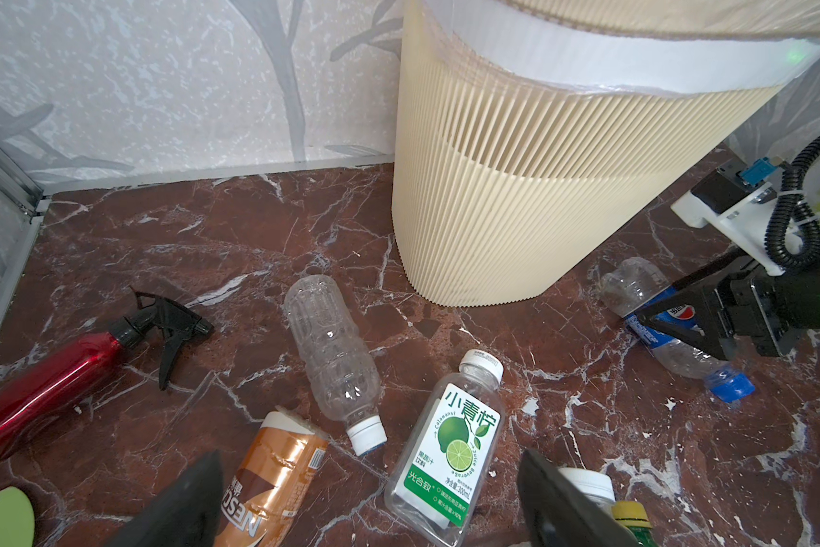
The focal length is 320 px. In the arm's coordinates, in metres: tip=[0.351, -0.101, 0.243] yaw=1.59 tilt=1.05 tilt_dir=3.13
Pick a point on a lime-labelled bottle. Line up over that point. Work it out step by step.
Lime-labelled bottle: at (455, 449)
Spot straight below the gripper: (354, 502)
Offset right in the image ≈ 0.085 m
Offset up in the image ≈ 0.034 m
Image right, in the arm's axes = (cos(yaw), sin(yaw)) = (cos(1.59), sin(1.59)) = (-0.019, 1.000)
Image up, in the arm's axes = (-sin(yaw), cos(yaw)) = (-1.000, -0.019)
Move = offset right × image right + offset up × image up = 0.085 × (-0.019, 1.000) + 0.034 × (-1.000, -0.019) = (-0.036, 0.084) m
New position = tip + move = (0.351, -0.101) + (-0.036, 0.084) = (0.315, -0.017) m
Length of the move = √((-0.036)² + 0.084²) = 0.091 m
Lined up already (within 0.02 m)? 0.091 ≥ 0.02, so no
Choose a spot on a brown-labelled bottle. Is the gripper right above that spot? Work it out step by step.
Brown-labelled bottle: at (265, 498)
Spot straight below the gripper: (354, 502)
Offset right in the image ≈ -0.066 m
Offset up in the image ≈ 0.001 m
Image right, in the arm's axes = (cos(yaw), sin(yaw)) = (cos(1.59), sin(1.59)) = (-0.019, 1.000)
Image up, in the arm's axes = (-sin(yaw), cos(yaw)) = (-1.000, -0.019)
Move = offset right × image right + offset up × image up = -0.066 × (-0.019, 1.000) + 0.001 × (-1.000, -0.019) = (0.000, -0.066) m
New position = tip + move = (0.351, -0.101) + (0.000, -0.066) = (0.351, -0.167) m
Length of the move = √(0.000² + (-0.066)²) = 0.066 m
Lined up (within 0.02 m)? 0.066 ≥ 0.02, so no
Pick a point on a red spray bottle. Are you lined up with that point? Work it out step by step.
Red spray bottle: at (46, 379)
Spot straight below the gripper: (354, 502)
Offset right in the image ≈ -0.273 m
Offset up in the image ≈ 0.087 m
Image right, in the arm's axes = (cos(yaw), sin(yaw)) = (cos(1.59), sin(1.59)) = (-0.019, 1.000)
Image up, in the arm's axes = (-sin(yaw), cos(yaw)) = (-1.000, -0.019)
Move = offset right × image right + offset up × image up = -0.273 × (-0.019, 1.000) + 0.087 × (-1.000, -0.019) = (-0.082, -0.275) m
New position = tip + move = (0.351, -0.101) + (-0.082, -0.275) = (0.269, -0.376) m
Length of the move = √((-0.082)² + (-0.275)²) = 0.287 m
Lined up (within 0.02 m)? 0.287 ≥ 0.02, so no
